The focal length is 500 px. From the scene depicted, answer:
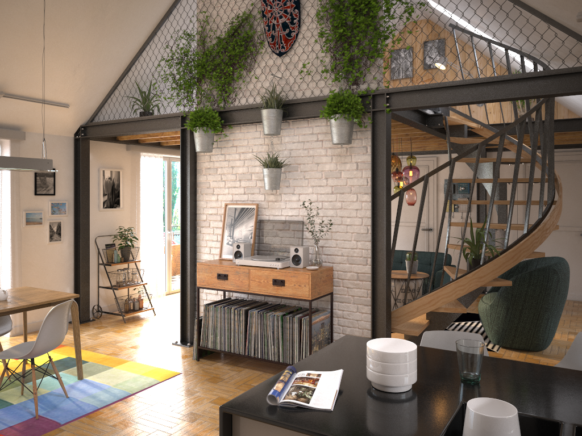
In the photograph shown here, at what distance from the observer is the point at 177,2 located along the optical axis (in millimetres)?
5607

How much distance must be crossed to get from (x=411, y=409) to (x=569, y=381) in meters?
0.69

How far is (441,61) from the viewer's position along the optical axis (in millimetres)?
8265

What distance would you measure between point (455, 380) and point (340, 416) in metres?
0.56

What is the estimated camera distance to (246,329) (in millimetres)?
4643

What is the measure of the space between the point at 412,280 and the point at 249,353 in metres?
2.50

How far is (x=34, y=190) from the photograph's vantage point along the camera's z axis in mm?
6006

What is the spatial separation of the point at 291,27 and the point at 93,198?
3.65 m

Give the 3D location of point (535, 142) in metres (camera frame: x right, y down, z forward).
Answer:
(2.18, -0.49, 4.49)

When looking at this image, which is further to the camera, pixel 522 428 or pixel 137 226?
pixel 137 226

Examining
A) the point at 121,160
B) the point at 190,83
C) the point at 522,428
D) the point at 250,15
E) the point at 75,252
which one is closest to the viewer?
the point at 522,428

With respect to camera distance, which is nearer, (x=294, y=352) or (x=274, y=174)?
(x=294, y=352)

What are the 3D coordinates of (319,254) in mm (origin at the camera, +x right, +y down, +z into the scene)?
(260, 520, 4557)

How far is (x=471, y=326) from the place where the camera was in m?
6.23

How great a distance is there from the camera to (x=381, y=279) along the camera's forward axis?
4.38m

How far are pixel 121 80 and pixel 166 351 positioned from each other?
322cm

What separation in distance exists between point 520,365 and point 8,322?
4.34 metres

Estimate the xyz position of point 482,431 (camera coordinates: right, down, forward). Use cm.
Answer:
(54, 67, 142)

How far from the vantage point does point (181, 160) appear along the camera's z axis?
5.50 meters

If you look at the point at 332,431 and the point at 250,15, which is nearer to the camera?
the point at 332,431

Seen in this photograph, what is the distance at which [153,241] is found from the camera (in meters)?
7.53

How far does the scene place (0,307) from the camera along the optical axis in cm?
385

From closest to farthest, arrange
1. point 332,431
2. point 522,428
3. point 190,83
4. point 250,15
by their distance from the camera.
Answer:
1. point 332,431
2. point 522,428
3. point 250,15
4. point 190,83
